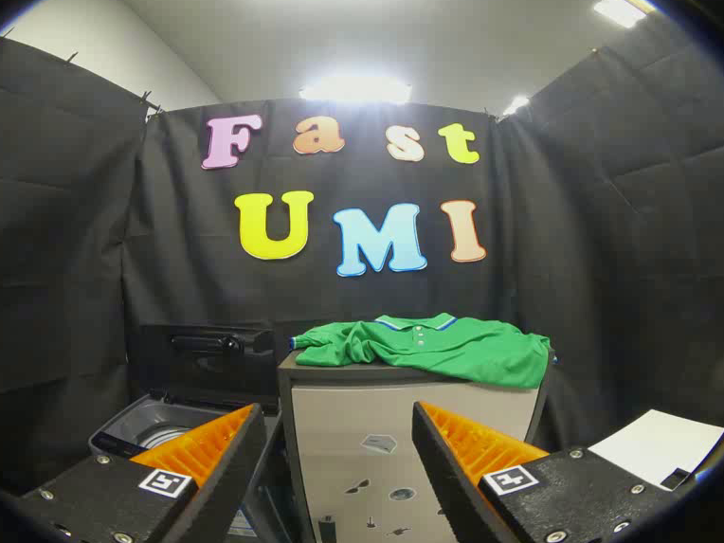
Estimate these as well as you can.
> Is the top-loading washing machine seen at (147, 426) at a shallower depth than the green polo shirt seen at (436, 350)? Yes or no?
no
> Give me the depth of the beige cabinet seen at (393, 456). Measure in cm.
Depth: 39.5 cm.
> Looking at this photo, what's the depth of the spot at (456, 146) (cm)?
Somewhere near 129.8 cm.
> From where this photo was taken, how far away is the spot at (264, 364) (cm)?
Looks like 63.0 cm.
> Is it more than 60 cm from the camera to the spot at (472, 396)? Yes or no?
no
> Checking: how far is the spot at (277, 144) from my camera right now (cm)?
Its depth is about 123.2 cm.
